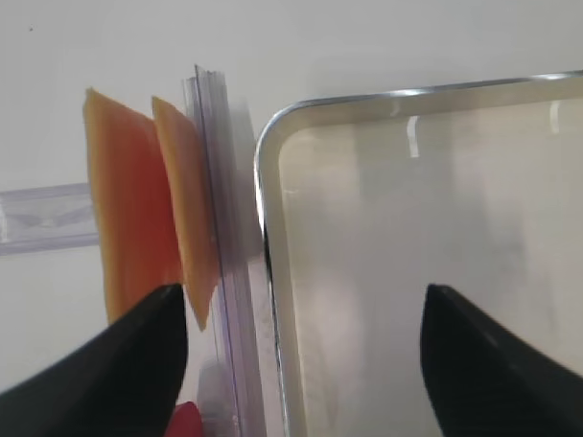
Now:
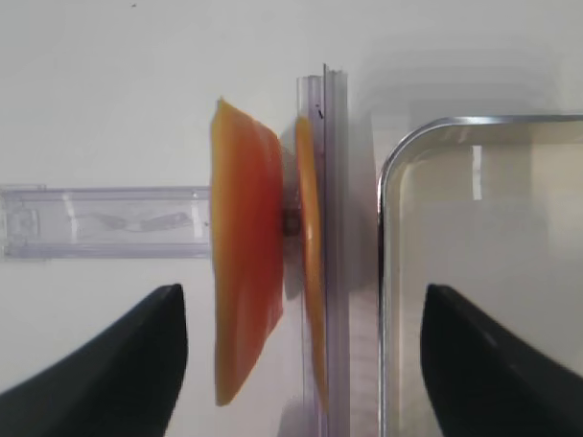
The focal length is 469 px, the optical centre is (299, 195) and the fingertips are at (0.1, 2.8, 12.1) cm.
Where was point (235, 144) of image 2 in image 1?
[107, 128]
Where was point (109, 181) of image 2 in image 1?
[24, 183]
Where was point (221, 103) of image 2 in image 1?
[91, 92]
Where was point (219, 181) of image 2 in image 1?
[95, 164]
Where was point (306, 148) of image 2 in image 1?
[165, 126]
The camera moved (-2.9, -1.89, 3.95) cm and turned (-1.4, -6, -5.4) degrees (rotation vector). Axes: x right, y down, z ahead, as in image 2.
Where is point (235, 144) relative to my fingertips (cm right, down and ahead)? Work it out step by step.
In image 1: (107, 128)
Lens distortion: small
With the camera's turn undone = (107, 128) rotated by (1.4, 6, 5.4) degrees = (169, 104)
Shift in x = 169 - 235 = -66 px
Pixels from centre = 169 - 299 = -130 px
Depth = (focal length * move right - pixels from centre * move ahead) / shift = (469 * (-2.9) - (-130) * 3.95) / (-66) = (-1360.1 - (-513.5)) / (-66) = -846.6 / (-66) = 12.8 cm
Right of the camera = (x - centre x) * depth / focal length = (235 - 299) * 12.8 / 469 = -1.7 cm
Down from the camera = (y - centre y) * depth / focal length = (144 - 195) * 12.8 / 469 = -1.4 cm
From the fingertips = (right, down, depth) - fingertips = (-1.7, -1.4, 12.8) - (0.1, 2.8, 12.1) = (-1.8, -4.2, 0.7) cm
Would the fingertips close on that exact spot? no
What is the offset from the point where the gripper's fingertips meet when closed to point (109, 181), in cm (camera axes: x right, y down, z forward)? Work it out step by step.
In image 1: (24, 183)
Lens distortion: small
With the camera's turn undone = (24, 183) rotated by (1.4, 6, 5.4) degrees = (89, 150)
Shift in y = 150 - 181 = -31 px
Pixels from centre = 150 - 195 = -45 px
Depth = (focal length * move down - pixels from centre * move ahead) / shift = (469 * (-1.89) - (-45) * 3.95) / (-31) = (-886.41 - (-177.75)) / (-31) = -708.66 / (-31) = 22.9 cm
Right of the camera = (x - centre x) * depth / focal length = (109 - 299) * 22.9 / 469 = -9.3 cm
Down from the camera = (y - centre y) * depth / focal length = (181 - 195) * 22.9 / 469 = -0.7 cm
From the fingertips = (right, down, depth) - fingertips = (-9.3, -0.7, 22.9) - (0.1, 2.8, 12.1) = (-9.4, -3.5, 10.8) cm
Would the fingertips close on that exact spot? no
